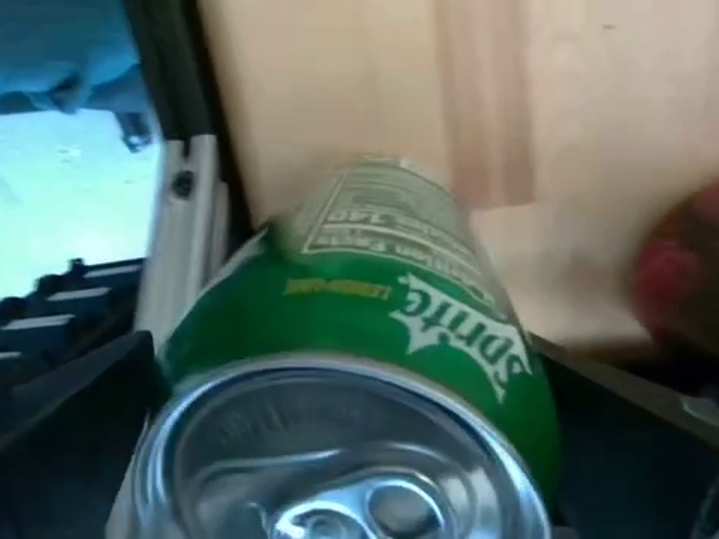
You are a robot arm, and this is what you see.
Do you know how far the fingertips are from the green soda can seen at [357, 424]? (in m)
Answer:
0.036
